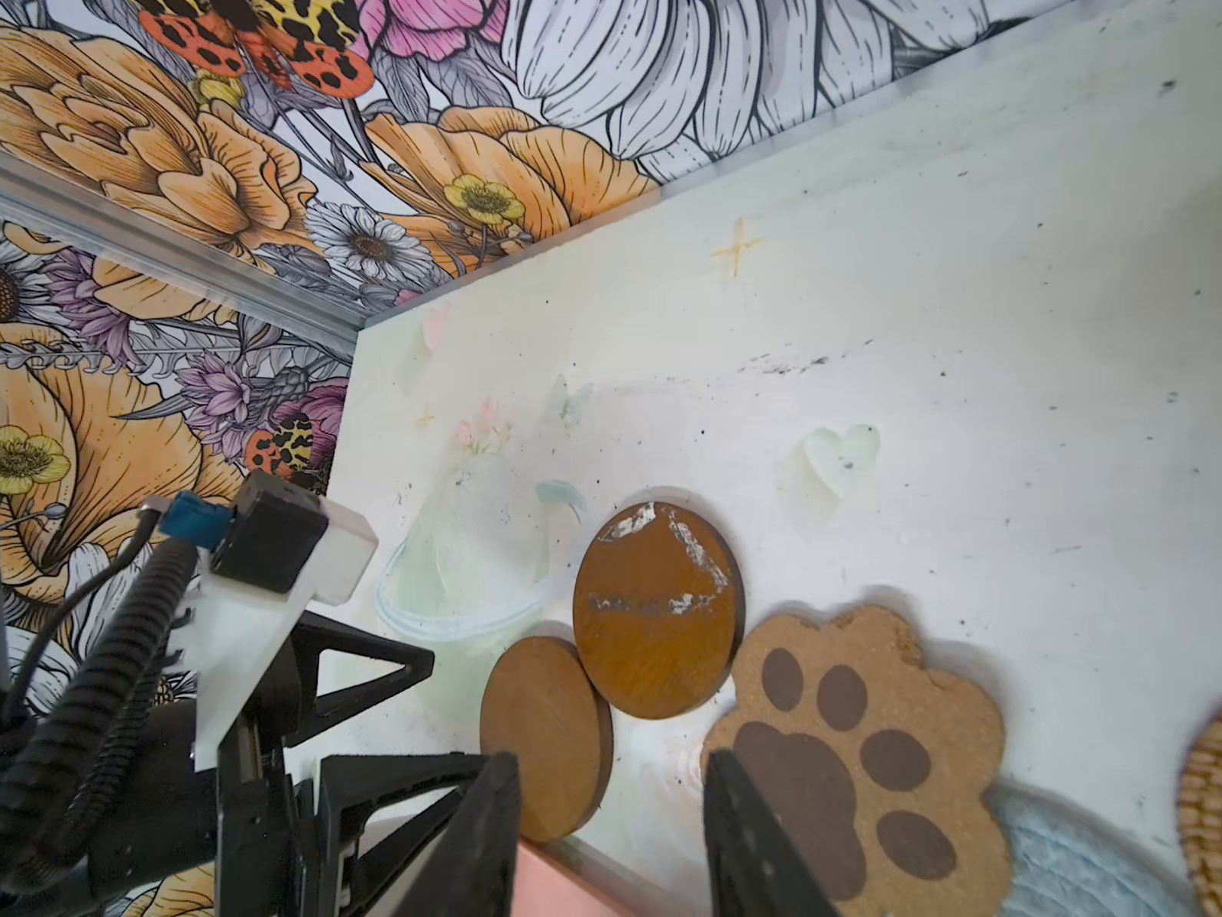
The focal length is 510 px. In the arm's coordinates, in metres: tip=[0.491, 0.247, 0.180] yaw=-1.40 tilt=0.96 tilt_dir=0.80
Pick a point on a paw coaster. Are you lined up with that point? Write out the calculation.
Paw coaster: at (866, 740)
Spot straight below the gripper: (860, 696)
Error right in the picture: about 0.000 m
Error up in the picture: about -0.015 m
Picture right, in the arm's axes = (cos(yaw), sin(yaw)) = (cos(-1.40), sin(-1.40)) = (0.170, -0.985)
Picture up, in the arm's axes = (-sin(yaw), cos(yaw)) = (0.985, 0.170)
Move = error right * picture right + error up * picture up = 0.000 * (0.170, -0.985) + (-0.015) * (0.985, 0.170) = (-0.015, -0.003) m
Target = tip + move = (0.491, 0.247) + (-0.015, -0.003) = (0.476, 0.244) m
Length of the move = sqrt((-0.015)^2 + (-0.003)^2) = 0.015 m
Lined up (within 0.02 m)? 0.015 < 0.02, so yes
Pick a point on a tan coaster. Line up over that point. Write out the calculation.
Tan coaster: at (545, 714)
Spot straight below the gripper: (860, 696)
Error right in the picture: about -0.181 m
Error up in the picture: about -0.024 m
Picture right, in the arm's axes = (cos(yaw), sin(yaw)) = (cos(-1.40), sin(-1.40)) = (0.170, -0.985)
Picture up, in the arm's axes = (-sin(yaw), cos(yaw)) = (0.985, 0.170)
Move = error right * picture right + error up * picture up = -0.181 * (0.170, -0.985) + (-0.024) * (0.985, 0.170) = (-0.054, 0.174) m
Target = tip + move = (0.491, 0.247) + (-0.054, 0.174) = (0.437, 0.421) m
Length of the move = sqrt((-0.054)^2 + 0.174^2) = 0.182 m
Lined up before moving (within 0.02 m)? 0.182 >= 0.02, so no
